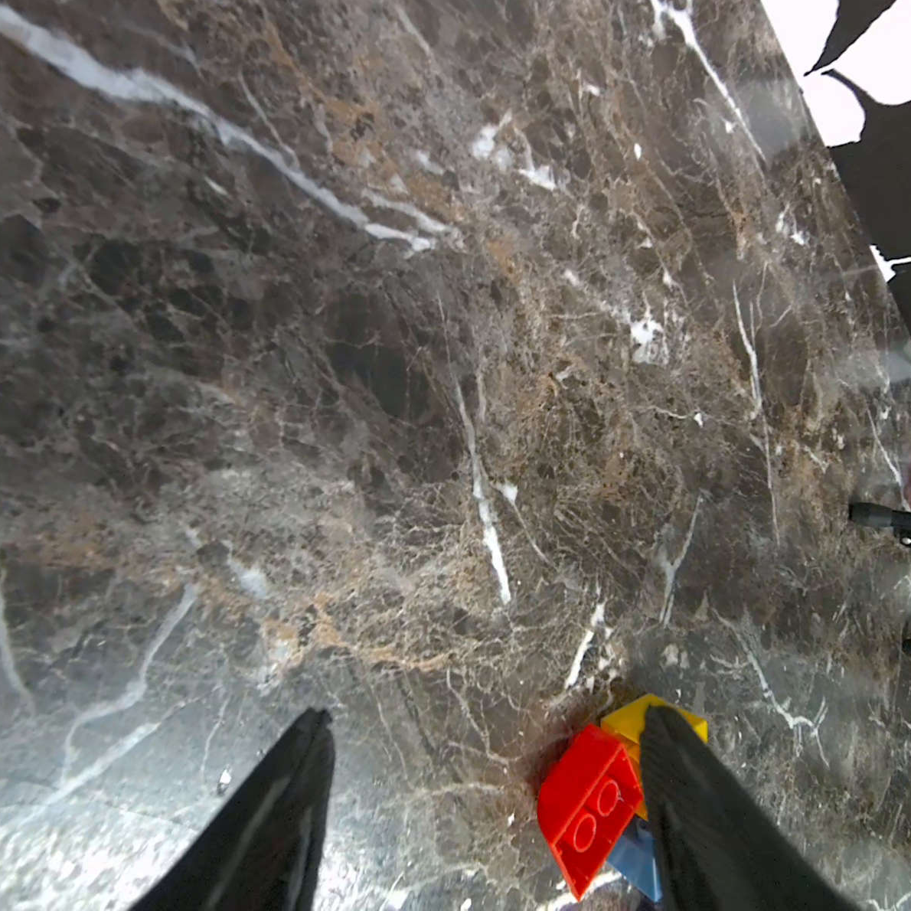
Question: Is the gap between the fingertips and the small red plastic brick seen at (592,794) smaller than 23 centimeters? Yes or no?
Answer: Yes

